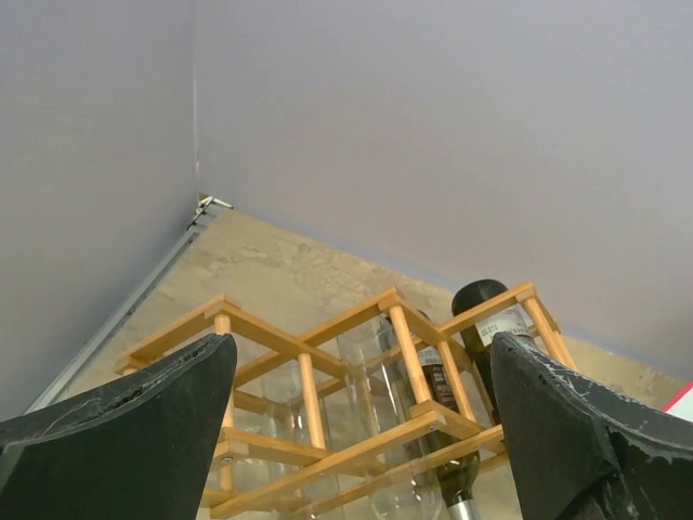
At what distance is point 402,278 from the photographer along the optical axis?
2.521 ft

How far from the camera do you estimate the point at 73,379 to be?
0.58 metres

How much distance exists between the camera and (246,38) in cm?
60.1

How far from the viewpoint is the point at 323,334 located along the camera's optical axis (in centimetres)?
45.0

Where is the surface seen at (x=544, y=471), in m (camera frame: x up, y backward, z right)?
(-0.046, -0.098, 0.043)

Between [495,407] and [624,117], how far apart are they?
1.177 feet

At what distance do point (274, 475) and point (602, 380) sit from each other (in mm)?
550

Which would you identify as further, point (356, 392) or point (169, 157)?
point (169, 157)

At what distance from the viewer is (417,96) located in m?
0.58

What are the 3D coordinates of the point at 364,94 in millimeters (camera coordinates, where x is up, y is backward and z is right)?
(211, -596, 24)

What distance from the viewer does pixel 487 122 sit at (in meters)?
0.57

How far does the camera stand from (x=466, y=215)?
664 millimetres

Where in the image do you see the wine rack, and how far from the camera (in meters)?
[430,417], 0.348 meters

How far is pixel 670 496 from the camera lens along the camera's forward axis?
0.179ft

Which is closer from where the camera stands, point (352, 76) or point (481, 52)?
point (481, 52)

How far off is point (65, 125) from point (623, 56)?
57.6 centimetres

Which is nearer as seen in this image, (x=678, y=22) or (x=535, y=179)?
(x=678, y=22)

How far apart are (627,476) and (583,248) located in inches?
25.42
